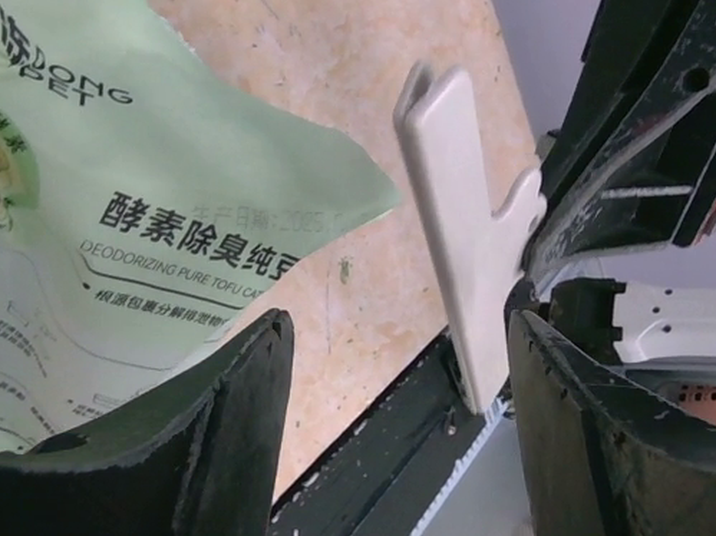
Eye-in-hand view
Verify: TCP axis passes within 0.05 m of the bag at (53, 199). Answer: No
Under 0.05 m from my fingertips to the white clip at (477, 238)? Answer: Yes
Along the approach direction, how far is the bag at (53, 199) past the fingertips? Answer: 0.039 m
